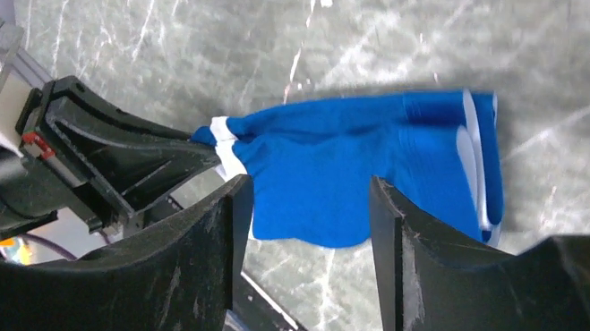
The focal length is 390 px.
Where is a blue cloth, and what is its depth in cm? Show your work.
Location: (312, 147)
Edges: (344, 98), (350, 245)
Span in the image = √((350 - 344)² + (245 - 98)²) = 147 px
Actual span ≈ 10.2 cm
Distance = focal length × actual span / span in the image = 390 × 10.2 / 147 = 27.1 cm
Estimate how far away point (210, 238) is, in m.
0.10
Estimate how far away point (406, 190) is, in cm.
21.6
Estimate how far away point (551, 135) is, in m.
0.19
